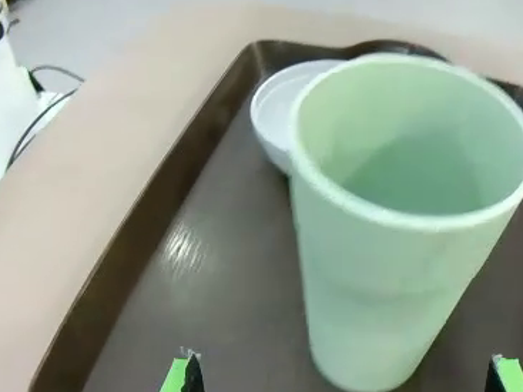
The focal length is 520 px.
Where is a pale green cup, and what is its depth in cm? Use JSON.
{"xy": [415, 156], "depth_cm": 22.9}
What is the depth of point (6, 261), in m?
0.327
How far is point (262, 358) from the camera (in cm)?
28.9
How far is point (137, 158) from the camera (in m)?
0.399
